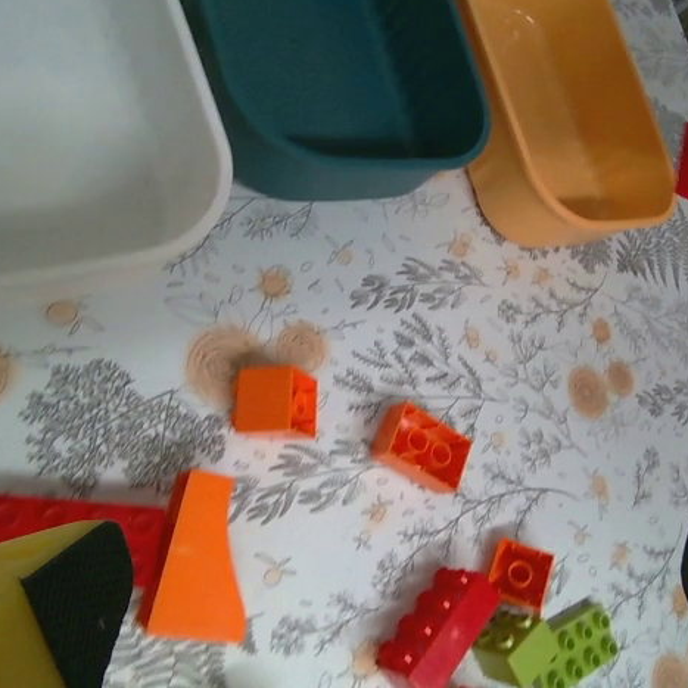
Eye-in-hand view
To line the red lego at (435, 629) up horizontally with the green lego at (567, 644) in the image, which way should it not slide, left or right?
Left
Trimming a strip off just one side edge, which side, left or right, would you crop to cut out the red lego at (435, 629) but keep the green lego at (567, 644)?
Left
